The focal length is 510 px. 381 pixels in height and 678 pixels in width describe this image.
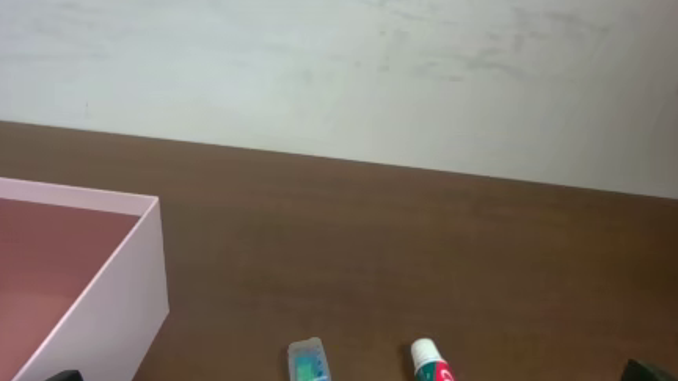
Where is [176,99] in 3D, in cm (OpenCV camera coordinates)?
(-19.4, -10.8, 61.0)

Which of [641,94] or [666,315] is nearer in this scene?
[666,315]

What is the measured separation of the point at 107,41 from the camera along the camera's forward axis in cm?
58.3

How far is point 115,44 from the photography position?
58.3 centimetres

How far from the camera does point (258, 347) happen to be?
1.104 feet

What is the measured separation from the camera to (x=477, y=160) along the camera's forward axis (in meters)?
0.621

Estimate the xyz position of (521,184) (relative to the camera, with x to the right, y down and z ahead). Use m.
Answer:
(0.221, -0.007, 0.618)

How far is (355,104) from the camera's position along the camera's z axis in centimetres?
59.8

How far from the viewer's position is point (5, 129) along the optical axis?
0.618 meters

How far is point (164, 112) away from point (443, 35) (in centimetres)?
33.8

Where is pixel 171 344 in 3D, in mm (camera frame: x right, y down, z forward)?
(-110, 101, 330)

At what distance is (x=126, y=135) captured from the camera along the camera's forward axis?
0.635m

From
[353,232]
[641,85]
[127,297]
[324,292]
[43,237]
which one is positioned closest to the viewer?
[127,297]

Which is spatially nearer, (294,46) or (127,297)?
(127,297)

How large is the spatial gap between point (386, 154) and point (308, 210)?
15.8 cm

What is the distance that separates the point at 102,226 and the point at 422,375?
0.223 meters

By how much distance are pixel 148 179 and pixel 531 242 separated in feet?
1.303

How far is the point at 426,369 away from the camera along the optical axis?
307 mm

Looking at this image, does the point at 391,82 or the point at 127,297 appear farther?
the point at 391,82

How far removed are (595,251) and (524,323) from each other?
6.20 inches

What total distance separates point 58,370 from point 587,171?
592mm

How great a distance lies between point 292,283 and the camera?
1.322 ft

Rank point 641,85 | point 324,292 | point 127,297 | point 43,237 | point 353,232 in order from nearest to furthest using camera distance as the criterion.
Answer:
point 127,297 < point 43,237 < point 324,292 < point 353,232 < point 641,85
